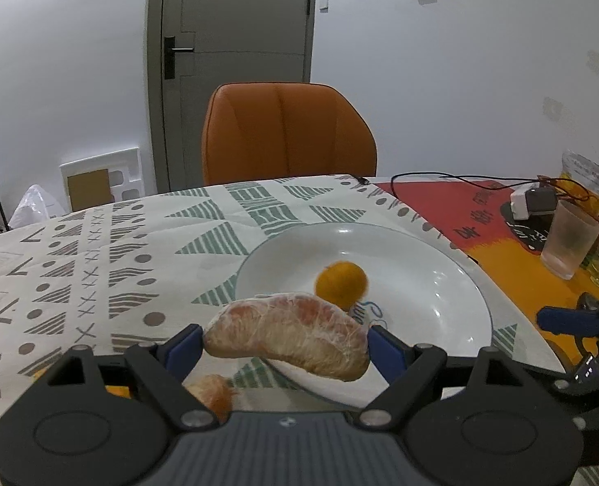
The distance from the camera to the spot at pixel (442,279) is twenty-six centimetres.
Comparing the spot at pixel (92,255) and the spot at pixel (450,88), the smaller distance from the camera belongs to the spot at pixel (92,255).
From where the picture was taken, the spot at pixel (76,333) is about nineteen centimetres away.
